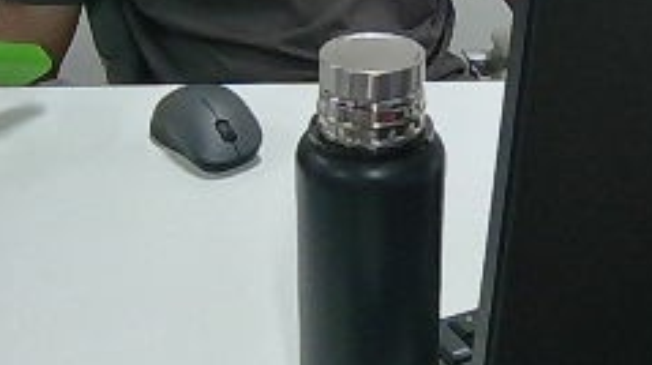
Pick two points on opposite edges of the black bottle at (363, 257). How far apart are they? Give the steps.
Actual size: about 6.7 cm
Endpoints: (298, 257), (440, 257)
Size in the image = 440 - 298 = 142 px
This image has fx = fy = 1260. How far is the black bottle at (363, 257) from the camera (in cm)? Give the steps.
Distance = focal length * actual size / size in the image = 1260 * 6.7 / 142 = 59.5 cm
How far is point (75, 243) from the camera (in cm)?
82.9
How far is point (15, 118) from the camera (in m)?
0.99
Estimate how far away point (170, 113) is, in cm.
95.8
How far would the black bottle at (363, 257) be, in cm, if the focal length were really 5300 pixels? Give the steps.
Distance = focal length * actual size / size in the image = 5300 * 6.7 / 142 = 250.1 cm
